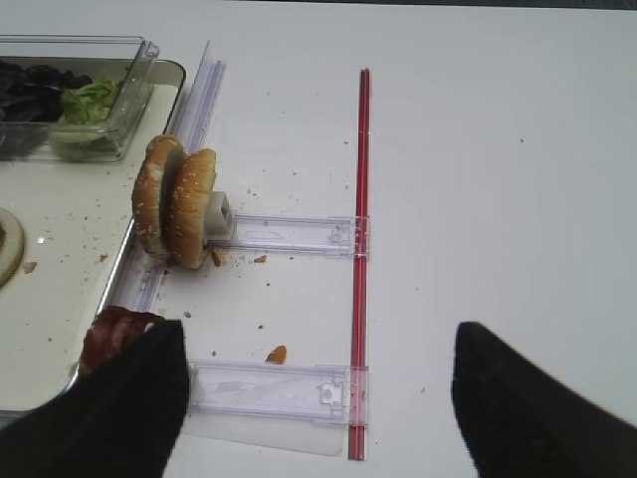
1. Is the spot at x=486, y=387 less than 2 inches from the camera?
No.
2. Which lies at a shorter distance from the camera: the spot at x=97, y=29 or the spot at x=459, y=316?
The spot at x=459, y=316.
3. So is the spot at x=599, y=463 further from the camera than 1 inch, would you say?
Yes.
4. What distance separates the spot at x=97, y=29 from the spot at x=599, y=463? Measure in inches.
26.5 inches.
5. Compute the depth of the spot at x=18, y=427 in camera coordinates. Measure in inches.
2.9 inches.
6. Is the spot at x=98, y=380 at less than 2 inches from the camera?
No.
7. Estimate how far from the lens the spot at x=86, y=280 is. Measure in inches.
15.2 inches.
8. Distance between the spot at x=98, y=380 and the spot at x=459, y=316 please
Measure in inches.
12.5 inches.
